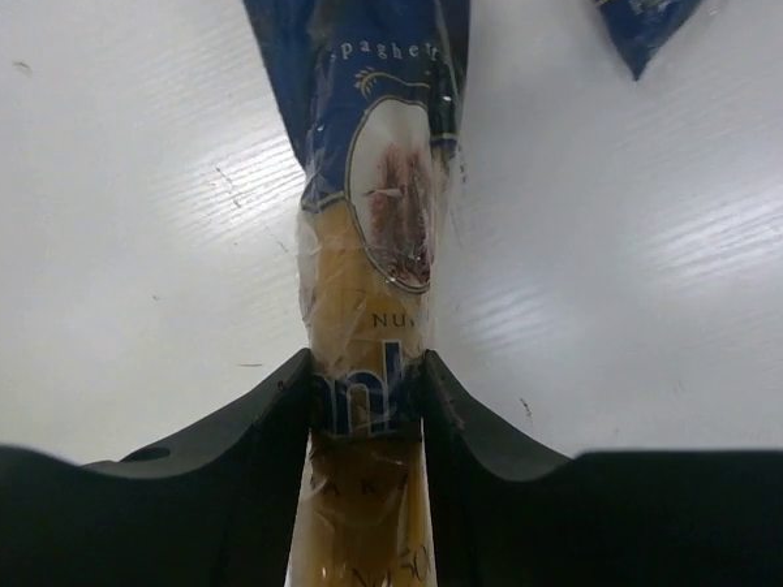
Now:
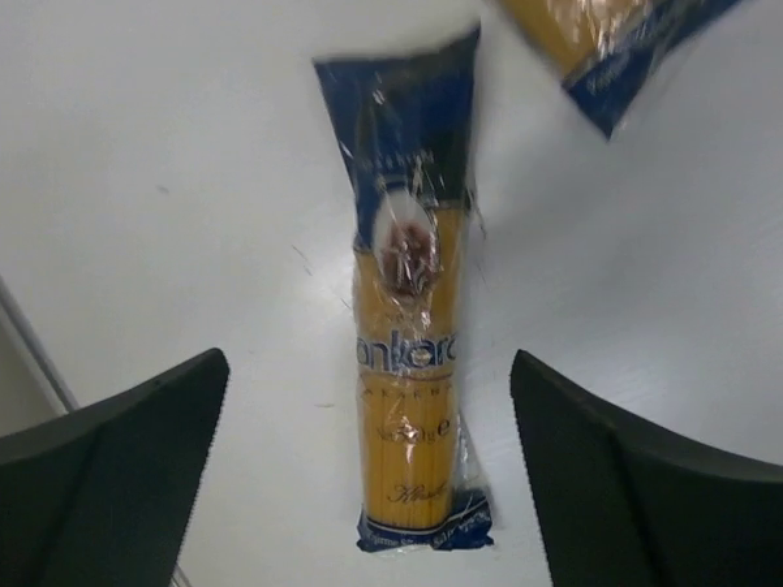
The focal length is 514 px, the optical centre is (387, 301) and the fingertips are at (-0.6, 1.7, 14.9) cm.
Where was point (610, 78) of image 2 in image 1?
out of view
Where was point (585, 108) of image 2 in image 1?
[615, 33]
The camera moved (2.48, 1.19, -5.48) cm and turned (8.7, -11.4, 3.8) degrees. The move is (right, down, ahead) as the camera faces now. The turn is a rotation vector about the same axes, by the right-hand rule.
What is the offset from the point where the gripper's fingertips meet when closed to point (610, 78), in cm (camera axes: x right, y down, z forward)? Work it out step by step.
In image 1: out of view, so can't triangulate
Depth by eye ~ 22.0 cm
Right of the camera ~ 9.7 cm
Down from the camera ~ -9.7 cm
From the fingertips = (right, down, depth) - fingertips = (9.7, -9.7, 22.0) - (-0.6, 1.7, 14.9) = (10.3, -11.4, 7.1) cm
Between the fingers? no
